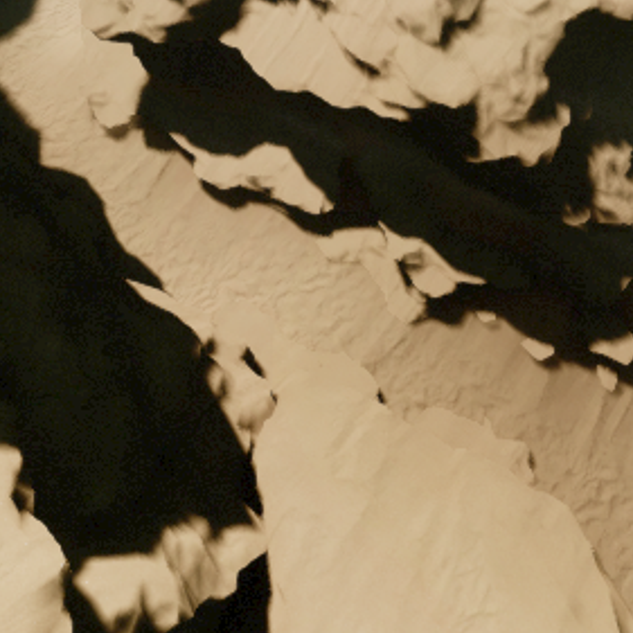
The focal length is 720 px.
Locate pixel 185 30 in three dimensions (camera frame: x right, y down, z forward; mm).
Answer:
(-3411, -7468, 17528)

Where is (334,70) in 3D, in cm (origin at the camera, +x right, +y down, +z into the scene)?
(42, -593, 1654)

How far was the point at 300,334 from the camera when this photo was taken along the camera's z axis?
17402 millimetres

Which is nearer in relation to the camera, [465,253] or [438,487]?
[438,487]

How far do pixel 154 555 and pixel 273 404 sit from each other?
473cm

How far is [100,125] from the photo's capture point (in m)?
19.7

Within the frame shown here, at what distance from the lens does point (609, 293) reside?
17.6 metres

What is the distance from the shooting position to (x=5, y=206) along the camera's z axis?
13049mm

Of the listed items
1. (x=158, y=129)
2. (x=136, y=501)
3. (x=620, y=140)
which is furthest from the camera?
(x=158, y=129)

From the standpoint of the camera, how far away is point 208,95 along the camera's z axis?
62.9ft

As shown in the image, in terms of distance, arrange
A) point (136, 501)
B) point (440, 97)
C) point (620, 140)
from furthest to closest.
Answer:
point (620, 140) > point (440, 97) > point (136, 501)

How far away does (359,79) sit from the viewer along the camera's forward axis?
1636 centimetres

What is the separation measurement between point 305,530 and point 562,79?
11.5m

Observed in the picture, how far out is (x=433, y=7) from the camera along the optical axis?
15507mm

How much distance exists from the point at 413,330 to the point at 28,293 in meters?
9.27

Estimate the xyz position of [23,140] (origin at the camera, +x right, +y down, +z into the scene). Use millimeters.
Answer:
(-8501, -5117, 19733)

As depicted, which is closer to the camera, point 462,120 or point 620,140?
point 462,120

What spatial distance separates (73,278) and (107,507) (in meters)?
4.18

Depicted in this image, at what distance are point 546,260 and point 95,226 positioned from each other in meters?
11.4

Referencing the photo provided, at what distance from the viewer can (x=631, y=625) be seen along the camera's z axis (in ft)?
43.2

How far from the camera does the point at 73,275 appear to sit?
41.7 ft

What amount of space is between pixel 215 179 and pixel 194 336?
20.1 ft

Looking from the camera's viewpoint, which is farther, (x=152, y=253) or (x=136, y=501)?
(x=152, y=253)
